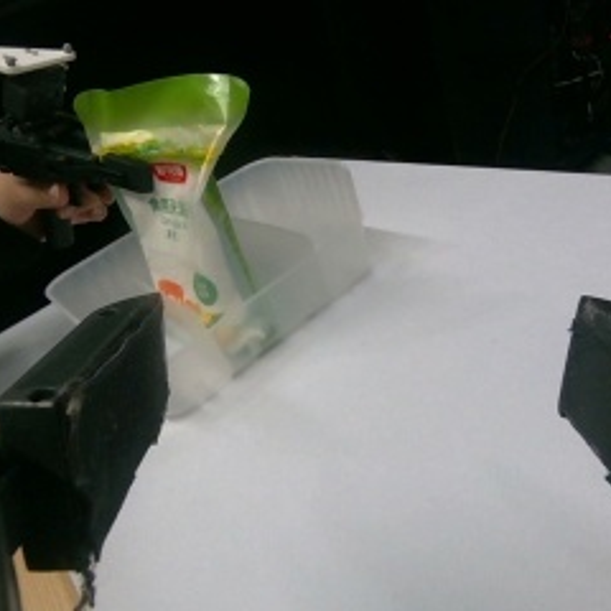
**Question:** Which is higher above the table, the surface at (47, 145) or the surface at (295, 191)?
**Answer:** The surface at (47, 145)

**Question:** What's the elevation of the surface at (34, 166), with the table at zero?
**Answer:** Approx. 17.5 cm

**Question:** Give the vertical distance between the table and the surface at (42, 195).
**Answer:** Approx. 15.0 cm

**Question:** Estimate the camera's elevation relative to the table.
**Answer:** Approx. 23.6 cm

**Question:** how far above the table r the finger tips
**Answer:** Approx. 17.1 cm

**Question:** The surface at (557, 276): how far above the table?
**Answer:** Approx. 0.0 cm

